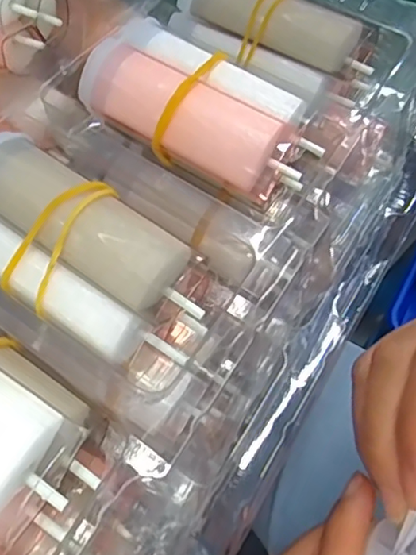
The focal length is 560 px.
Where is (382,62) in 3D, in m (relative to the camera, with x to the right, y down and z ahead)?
(0.061, -0.077, 0.196)

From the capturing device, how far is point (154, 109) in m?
0.15

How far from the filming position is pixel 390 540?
187mm

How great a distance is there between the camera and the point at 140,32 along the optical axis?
16.3 centimetres

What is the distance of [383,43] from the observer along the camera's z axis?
19.3 centimetres

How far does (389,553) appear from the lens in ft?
0.61

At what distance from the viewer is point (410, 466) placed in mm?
169

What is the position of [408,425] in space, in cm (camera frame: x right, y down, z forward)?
(5.6, 4.1, 17.0)

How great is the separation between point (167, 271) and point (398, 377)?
0.299 feet

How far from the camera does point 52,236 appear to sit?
0.13 metres

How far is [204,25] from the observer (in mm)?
183

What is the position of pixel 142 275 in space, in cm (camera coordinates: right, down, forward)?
(-1.5, -0.1, 12.4)

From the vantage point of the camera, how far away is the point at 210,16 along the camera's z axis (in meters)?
0.18
